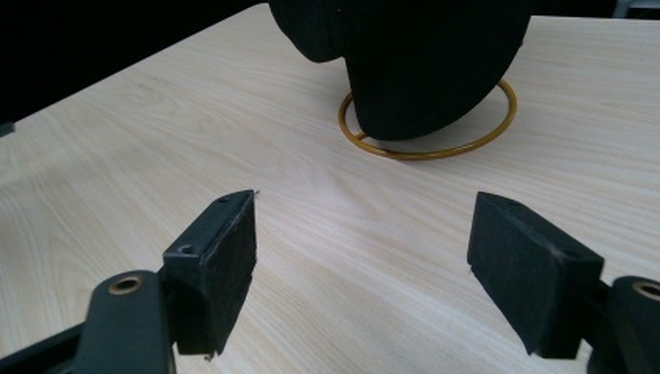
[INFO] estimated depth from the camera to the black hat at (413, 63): 206 mm.
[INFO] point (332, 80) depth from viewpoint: 400 mm.
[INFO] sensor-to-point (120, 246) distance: 269 mm.
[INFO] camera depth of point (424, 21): 190 mm.
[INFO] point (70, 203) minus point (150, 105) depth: -135 mm.
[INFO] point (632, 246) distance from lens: 184 mm.
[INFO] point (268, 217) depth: 260 mm.
